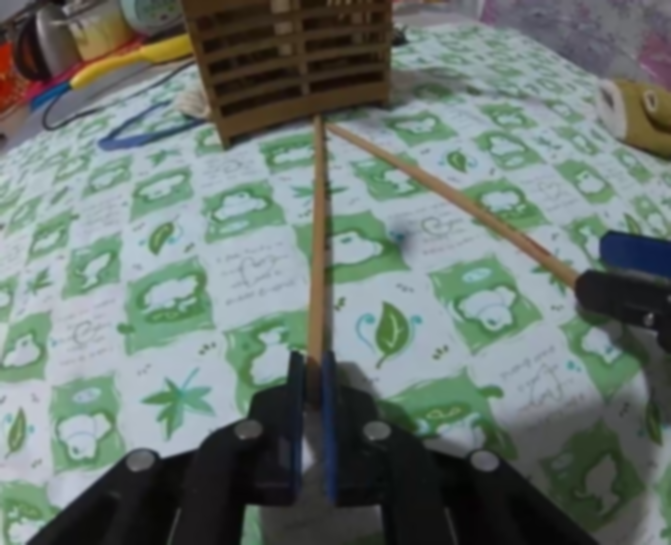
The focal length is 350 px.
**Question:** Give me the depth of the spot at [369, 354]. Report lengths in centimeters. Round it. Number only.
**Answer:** 13

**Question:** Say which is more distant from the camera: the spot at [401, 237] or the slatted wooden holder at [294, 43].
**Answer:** slatted wooden holder at [294, 43]

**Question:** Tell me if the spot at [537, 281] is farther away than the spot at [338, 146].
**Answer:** No.

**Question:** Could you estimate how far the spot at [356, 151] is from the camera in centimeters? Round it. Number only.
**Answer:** 22

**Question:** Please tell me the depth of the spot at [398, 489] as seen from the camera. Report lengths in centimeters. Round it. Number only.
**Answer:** 6

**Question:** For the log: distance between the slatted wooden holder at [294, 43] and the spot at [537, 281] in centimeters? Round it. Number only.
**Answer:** 21

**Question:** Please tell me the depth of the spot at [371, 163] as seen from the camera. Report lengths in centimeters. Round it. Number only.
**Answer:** 21

